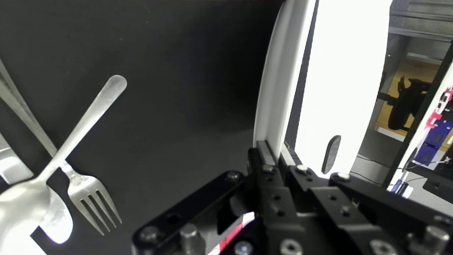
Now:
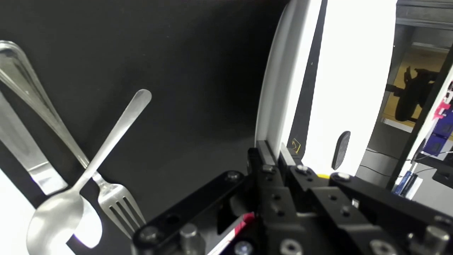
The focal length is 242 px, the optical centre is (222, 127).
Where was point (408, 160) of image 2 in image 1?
[399, 168]
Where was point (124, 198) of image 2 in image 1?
[97, 191]
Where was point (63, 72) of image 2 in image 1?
[28, 50]
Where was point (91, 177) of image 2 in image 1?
[59, 167]
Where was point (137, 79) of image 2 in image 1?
[114, 66]
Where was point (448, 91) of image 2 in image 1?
[440, 102]
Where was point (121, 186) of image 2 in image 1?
[94, 178]
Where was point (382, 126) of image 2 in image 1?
[374, 134]
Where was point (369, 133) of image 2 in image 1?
[360, 138]
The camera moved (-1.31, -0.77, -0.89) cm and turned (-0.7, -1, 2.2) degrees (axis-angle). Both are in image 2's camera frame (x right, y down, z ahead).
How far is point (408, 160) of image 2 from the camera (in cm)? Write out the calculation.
Same point in image 1: (399, 168)
Lens distortion: small
Without the rotation = (399, 168) rotated by (0.7, 1, -2.2) degrees = (407, 159)
Shift in x = 407 - 408 = -1 px, too small to triangulate
Depth ≈ 203.2 cm
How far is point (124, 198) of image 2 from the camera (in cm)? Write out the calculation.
Same point in image 1: (97, 191)
Lens distortion: small
Without the rotation = (97, 191) rotated by (0.7, 1, -2.2) degrees = (105, 192)
Shift in x = 105 - 124 = -19 px
Pixels from centre = 105 - 222 = -117 px
Depth = (focal length × move right - pixels from centre × move ahead) / shift = (242 × (-1.31) - (-117) × (-0.89)) / (-19) = (-317.02 - 104.13) / (-19) = -421.15 / (-19) = 22.2 cm
